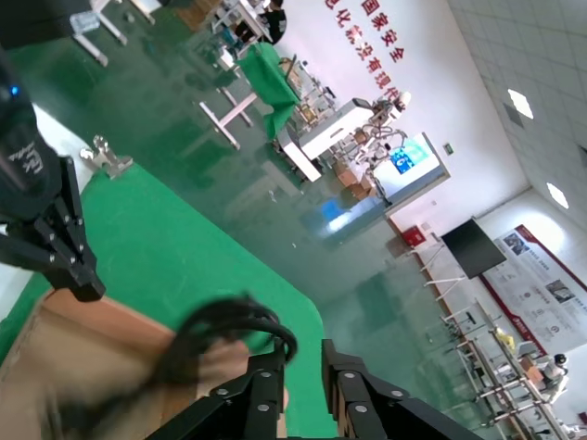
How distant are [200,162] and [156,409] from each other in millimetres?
2602

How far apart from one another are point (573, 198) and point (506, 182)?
1160 millimetres

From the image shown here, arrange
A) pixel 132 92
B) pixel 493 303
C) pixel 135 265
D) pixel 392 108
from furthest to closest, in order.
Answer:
pixel 493 303 → pixel 392 108 → pixel 132 92 → pixel 135 265

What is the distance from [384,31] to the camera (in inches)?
235.75

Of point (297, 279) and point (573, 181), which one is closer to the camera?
point (297, 279)

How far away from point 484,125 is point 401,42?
2194 millimetres

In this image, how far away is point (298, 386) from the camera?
2.124 ft

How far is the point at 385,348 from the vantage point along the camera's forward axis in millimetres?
3381

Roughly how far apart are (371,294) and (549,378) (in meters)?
2.37

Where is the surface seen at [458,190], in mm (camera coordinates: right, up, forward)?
(3193, 574, 6990)

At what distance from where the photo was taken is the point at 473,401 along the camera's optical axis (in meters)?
4.35

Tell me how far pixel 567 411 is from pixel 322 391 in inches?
190.81

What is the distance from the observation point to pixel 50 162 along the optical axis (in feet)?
0.86

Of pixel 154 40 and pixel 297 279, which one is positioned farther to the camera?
pixel 154 40

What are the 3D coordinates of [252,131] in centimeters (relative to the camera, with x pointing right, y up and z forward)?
(-48.0, 104.9, 429.2)

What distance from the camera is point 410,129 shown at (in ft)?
21.95

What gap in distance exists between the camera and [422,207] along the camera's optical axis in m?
7.13

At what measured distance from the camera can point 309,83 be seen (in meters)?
5.95

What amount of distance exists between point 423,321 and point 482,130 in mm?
3953

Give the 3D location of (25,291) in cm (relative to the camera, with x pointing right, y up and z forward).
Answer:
(-27.9, -7.4, 37.4)

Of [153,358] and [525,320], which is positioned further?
[525,320]

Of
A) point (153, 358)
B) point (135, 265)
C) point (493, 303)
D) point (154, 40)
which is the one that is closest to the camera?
point (153, 358)

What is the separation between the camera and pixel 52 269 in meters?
0.28
